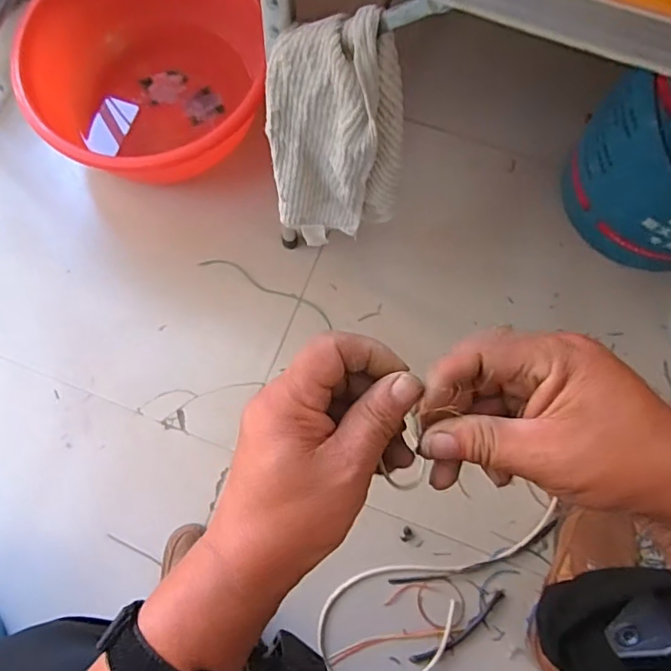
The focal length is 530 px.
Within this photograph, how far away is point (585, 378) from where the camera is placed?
23.9 cm

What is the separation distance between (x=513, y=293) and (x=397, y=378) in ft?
2.001

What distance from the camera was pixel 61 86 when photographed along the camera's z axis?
79.6cm

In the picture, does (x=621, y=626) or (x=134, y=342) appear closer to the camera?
(x=621, y=626)

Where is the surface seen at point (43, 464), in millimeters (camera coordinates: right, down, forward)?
(-429, 190, 728)

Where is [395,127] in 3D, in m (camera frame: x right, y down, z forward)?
(0.049, -0.172, 0.469)

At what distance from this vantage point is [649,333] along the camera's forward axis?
31.70 inches

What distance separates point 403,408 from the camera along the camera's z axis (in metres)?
0.259

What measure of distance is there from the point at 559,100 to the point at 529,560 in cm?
70.5

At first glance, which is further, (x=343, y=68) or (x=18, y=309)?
(x=18, y=309)

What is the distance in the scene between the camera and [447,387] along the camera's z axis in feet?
0.851

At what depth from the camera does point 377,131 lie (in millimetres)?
458

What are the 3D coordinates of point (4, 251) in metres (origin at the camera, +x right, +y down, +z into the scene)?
(-0.519, -0.131, 0.804)

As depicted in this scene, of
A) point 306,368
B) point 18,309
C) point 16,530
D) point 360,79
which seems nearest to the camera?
point 306,368

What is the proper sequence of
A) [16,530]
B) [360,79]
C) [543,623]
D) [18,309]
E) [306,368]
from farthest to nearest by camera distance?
[18,309] > [16,530] > [543,623] > [360,79] > [306,368]

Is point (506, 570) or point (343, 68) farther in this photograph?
point (506, 570)

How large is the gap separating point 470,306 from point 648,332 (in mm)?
255

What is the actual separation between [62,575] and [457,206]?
786mm

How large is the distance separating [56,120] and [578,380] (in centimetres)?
83.8

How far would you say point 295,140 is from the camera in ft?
1.651

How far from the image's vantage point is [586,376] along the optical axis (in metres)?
0.239

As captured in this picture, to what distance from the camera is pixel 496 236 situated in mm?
842

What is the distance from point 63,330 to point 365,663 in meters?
0.649
